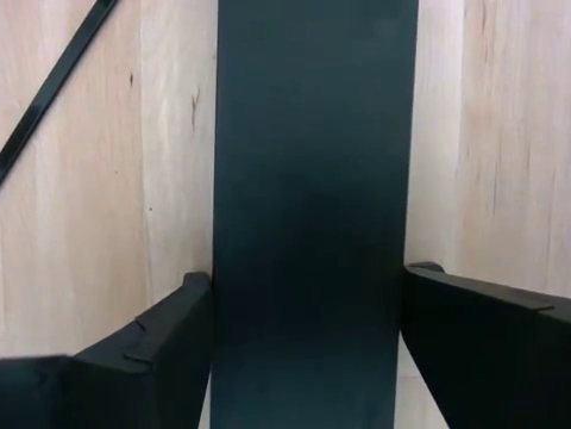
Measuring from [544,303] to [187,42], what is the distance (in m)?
0.099

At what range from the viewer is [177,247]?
10.6 cm

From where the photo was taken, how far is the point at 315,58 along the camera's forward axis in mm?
98

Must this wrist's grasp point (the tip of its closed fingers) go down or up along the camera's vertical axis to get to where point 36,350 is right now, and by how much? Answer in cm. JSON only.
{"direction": "down", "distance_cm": 2.0}

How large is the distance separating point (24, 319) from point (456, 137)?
13.1 centimetres

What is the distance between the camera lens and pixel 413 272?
98mm

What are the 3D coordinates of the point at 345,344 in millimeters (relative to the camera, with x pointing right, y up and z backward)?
(16, -35, -105)

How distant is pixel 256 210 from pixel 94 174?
0.047 m

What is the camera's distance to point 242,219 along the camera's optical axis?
9.9 centimetres

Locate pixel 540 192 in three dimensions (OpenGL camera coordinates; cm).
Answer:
(6.7, 0.6, -10.4)

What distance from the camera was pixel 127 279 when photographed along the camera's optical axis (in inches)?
4.19

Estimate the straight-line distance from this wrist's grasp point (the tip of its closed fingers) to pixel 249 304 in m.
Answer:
0.017

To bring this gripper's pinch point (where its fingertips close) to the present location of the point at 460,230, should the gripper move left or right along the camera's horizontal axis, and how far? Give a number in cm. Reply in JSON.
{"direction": "right", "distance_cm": 4.1}

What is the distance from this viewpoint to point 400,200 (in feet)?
0.333

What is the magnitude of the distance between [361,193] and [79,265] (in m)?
0.080

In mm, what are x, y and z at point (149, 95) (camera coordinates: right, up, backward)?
(-37, 32, -102)

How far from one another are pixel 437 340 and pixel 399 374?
0.107 feet

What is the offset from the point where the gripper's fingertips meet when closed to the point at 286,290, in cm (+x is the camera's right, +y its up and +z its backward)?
(-0.5, -0.1, 0.7)

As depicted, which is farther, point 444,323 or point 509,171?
point 509,171

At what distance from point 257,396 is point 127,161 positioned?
0.074 m

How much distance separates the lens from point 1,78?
10.2cm

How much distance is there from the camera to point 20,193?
0.104 meters

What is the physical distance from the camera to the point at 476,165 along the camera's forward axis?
4.07 inches

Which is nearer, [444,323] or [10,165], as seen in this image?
[444,323]

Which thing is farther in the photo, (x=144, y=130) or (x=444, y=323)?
(x=144, y=130)
